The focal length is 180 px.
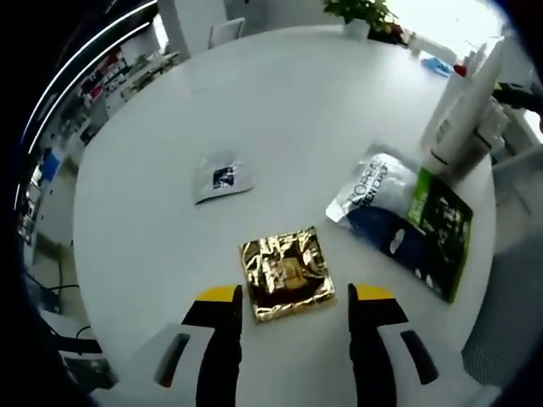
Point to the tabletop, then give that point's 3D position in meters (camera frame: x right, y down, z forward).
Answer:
(322, 110), at (0.045, -0.129, 0.209)

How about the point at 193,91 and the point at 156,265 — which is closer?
the point at 156,265

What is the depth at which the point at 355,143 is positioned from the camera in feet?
0.587

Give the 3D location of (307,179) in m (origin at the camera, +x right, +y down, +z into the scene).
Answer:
(0.017, -0.027, 0.162)

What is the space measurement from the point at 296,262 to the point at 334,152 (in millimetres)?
115

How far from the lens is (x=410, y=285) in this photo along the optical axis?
0.113 m

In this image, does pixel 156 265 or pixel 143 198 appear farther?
pixel 143 198

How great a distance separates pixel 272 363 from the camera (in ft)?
0.316

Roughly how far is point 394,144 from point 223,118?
227 mm

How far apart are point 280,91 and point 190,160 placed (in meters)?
0.174

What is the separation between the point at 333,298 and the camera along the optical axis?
11.7 centimetres

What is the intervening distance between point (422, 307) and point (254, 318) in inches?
5.44

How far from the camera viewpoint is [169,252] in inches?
5.48

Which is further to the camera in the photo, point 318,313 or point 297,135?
point 297,135

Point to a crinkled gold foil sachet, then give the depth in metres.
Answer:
(285,271), 0.128 metres

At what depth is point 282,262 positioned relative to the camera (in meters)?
0.132

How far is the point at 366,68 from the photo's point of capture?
298mm

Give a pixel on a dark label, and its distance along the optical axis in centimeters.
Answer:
[221, 177], 17.0 centimeters

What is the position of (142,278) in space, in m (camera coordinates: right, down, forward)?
(-0.149, 0.071, 0.127)

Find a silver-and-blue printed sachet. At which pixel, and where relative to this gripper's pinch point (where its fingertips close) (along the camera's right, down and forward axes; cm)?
(382, 199), offset (8.6, -5.9, 2.1)

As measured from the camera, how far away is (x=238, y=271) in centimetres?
13.0
